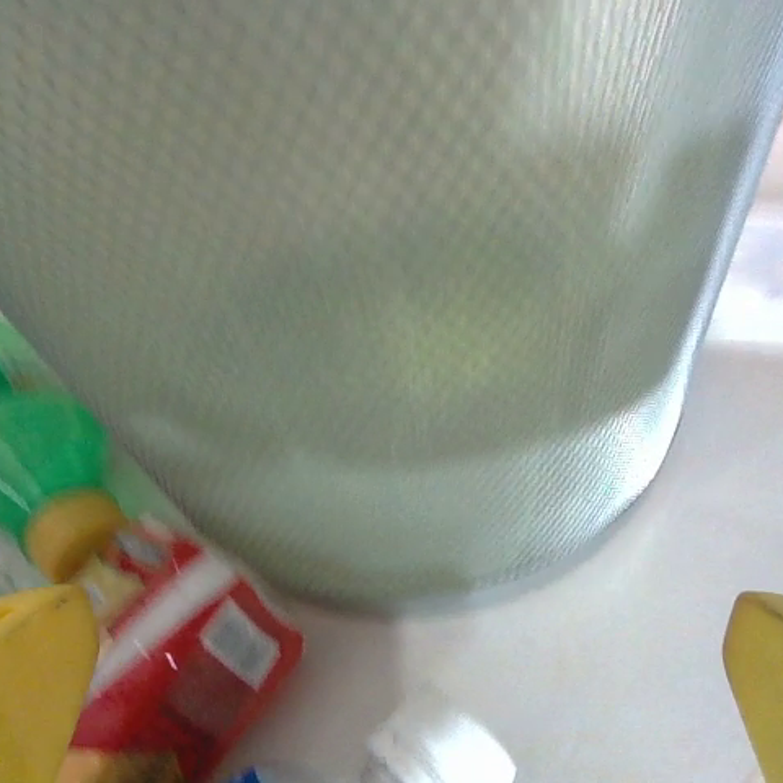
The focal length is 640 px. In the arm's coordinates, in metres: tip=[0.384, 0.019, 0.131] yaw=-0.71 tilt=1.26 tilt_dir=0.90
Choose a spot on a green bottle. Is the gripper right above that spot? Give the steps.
Green bottle: pixel (8, 452)
Where the gripper would land: (450, 754)
Error right in the picture ≈ -0.146 m
Error up in the picture ≈ 0.095 m
Picture right, in the arm's axes = (cos(yaw), sin(yaw)) = (cos(-0.71), sin(-0.71)) = (0.758, -0.652)
Picture up, in the arm's axes = (-sin(yaw), cos(yaw)) = (0.652, 0.758)
Move = error right × picture right + error up × picture up = -0.146 × (0.758, -0.652) + 0.095 × (0.652, 0.758) = (-0.049, 0.167) m
Goal = tip + move = (0.384, 0.019) + (-0.049, 0.167) = (0.335, 0.186) m
Length of the move = √((-0.049)² + 0.167²) = 0.174 m
Lined up (within 0.02 m)? 0.174 ≥ 0.02, so no
